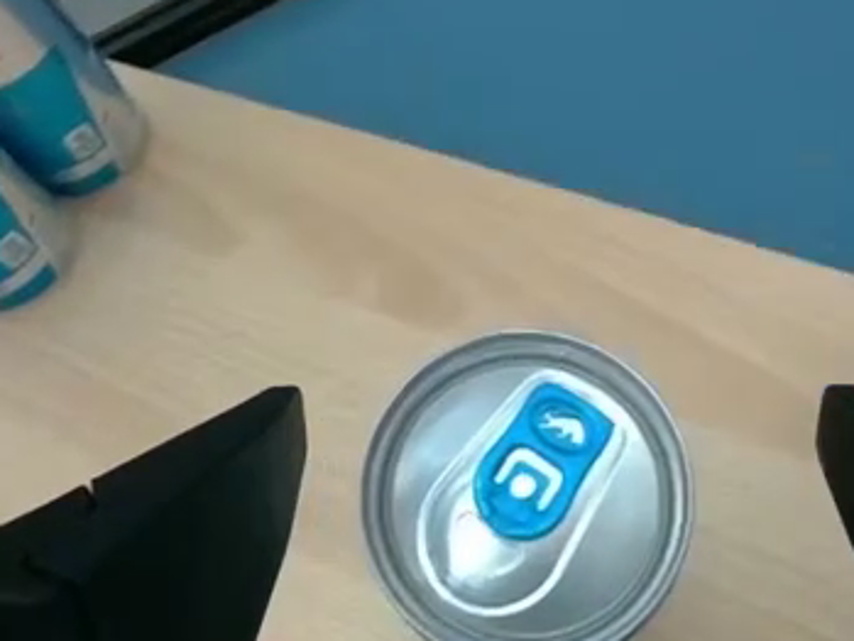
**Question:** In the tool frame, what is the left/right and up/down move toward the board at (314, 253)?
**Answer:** Go 3.2 inches to the left and 1.7 inches down.

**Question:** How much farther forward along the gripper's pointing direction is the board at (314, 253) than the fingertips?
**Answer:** That'd be 8.2 inches.

